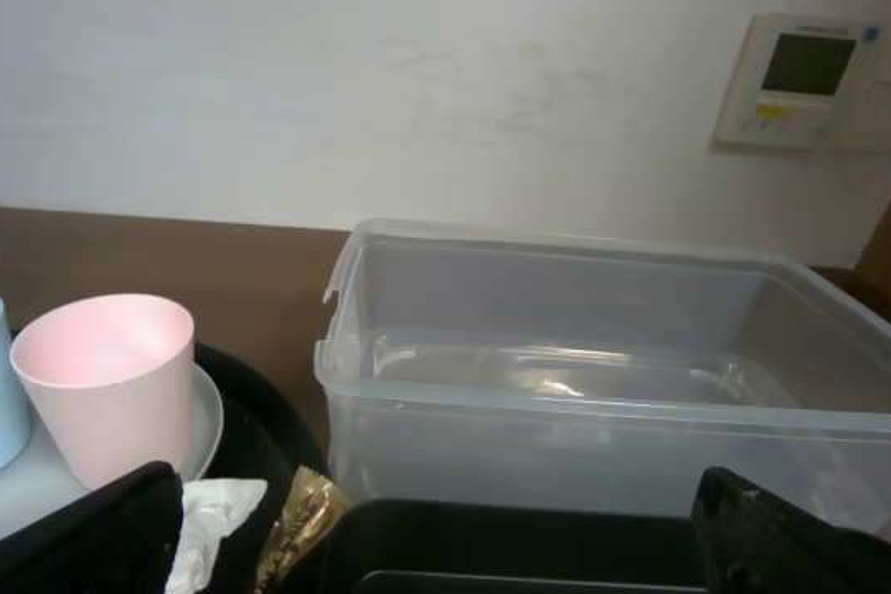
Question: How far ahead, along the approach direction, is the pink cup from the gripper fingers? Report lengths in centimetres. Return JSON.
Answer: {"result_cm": 13.2}

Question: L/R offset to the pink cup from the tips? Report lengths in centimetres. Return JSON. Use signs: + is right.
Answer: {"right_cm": -15.2}

